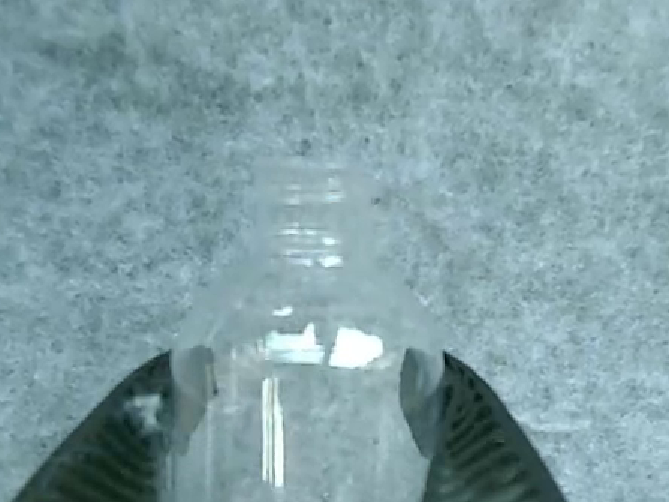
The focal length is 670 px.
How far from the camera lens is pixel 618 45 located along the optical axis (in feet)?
0.500

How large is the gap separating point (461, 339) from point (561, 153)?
0.048 m

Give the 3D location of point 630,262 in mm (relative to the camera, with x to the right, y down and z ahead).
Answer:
(70, 3, 162)

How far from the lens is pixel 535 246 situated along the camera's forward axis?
157mm

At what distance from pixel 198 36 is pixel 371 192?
0.162ft

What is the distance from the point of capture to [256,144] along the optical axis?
5.69 inches

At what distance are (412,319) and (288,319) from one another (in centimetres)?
3.1

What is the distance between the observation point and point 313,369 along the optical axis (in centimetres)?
13.9

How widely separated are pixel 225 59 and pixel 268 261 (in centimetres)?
4.4

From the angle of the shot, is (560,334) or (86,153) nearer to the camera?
(86,153)

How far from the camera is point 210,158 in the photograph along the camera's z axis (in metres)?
0.144

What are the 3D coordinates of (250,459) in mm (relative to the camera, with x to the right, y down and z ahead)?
(-17, 42, 137)

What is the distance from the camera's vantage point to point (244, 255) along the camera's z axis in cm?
14.8

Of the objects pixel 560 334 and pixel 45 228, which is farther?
pixel 560 334

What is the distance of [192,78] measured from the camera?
0.140m

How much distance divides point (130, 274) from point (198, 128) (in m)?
0.035

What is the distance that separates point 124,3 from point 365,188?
0.205 feet

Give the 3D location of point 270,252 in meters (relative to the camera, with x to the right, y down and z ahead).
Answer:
(-0.014, 0.000, 0.149)

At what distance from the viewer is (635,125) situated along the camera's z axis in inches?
6.13

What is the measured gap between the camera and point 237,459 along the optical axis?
0.449ft
